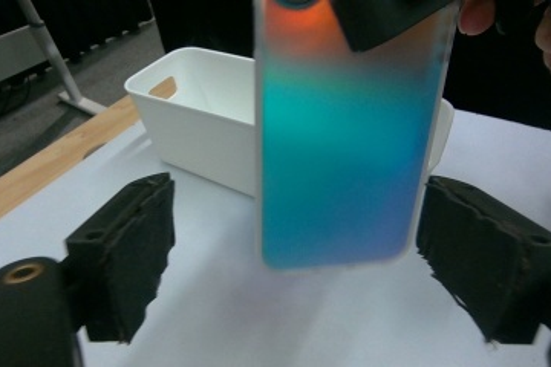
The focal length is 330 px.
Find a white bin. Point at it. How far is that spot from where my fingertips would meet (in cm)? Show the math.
Where the fingertips would meet: pixel (294, 206), depth ≈ 11.4 cm
White bin: pixel (195, 115), depth ≈ 27.9 cm
Ahead = object depth − fingertip depth = 27.9 − 11.4 = 16.5 cm
Right of the fingertips ≈ -6.9 cm
Down from the fingertips ≈ -6.5 cm
Straight-line distance = √(ahead² + right² + down²) = √(16.5² + (-6.9)² + (-6.5)²) = 19.0 cm
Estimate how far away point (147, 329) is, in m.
0.244
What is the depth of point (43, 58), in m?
1.524
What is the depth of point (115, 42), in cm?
221.7
